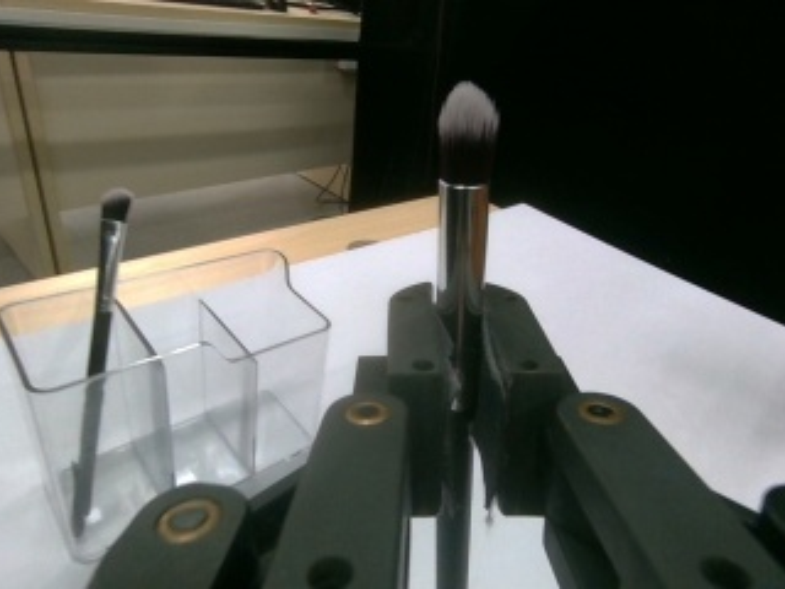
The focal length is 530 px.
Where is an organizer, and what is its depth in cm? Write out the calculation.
Position in the image: (209, 384)
Edges: (36, 436), (325, 350)
Size in the image = sqrt((325 - 36)^2 + (436 - 350)^2) = 302 px
True size ≈ 12.3 cm
Depth = focal length * true size / size in the image = 530 * 12.3 / 302 = 21.6 cm
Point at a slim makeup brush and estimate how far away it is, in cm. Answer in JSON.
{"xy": [118, 197], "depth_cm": 23.0}
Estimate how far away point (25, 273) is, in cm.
144.7
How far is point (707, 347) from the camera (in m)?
0.474
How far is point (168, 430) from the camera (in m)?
0.224
